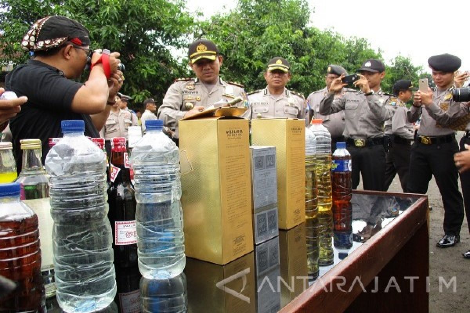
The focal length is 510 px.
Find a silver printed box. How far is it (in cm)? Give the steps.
Pixel: (263, 176)
Edge pixels: (263, 147), (263, 206)
Size in pixels = 206 - 147 = 59 px
Physical size ≈ 16.1 cm
Depth = focal length * physical size / size in pixels = 510 * 16.1 / 59 = 139.2 cm
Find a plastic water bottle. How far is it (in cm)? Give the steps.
Pixel: (159, 204)
Edge pixels: (153, 119), (161, 277)
Size in pixels = sqrt((161 - 153)^2 + (277 - 119)^2) = 158 px
Physical size ≈ 36.3 cm
Depth = focal length * physical size / size in pixels = 510 * 36.3 / 158 = 117.2 cm
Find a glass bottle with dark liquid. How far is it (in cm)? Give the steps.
Pixel: (122, 206)
Edge pixels: (117, 137), (126, 267)
Size in pixels = sqrt((126 - 117)^2 + (267 - 137)^2) = 130 px
Physical size ≈ 30.2 cm
Depth = focal length * physical size / size in pixels = 510 * 30.2 / 130 = 118.5 cm
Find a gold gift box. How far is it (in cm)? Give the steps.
Pixel: (216, 188)
Edge pixels: (212, 117), (221, 264)
Size in pixels = sqrt((221 - 212)^2 + (264 - 117)^2) = 147 px
Physical size ≈ 35.8 cm
Depth = focal length * physical size / size in pixels = 510 * 35.8 / 147 = 124.2 cm
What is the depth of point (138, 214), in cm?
114.4
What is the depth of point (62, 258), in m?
1.040
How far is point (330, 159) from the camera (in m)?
1.723
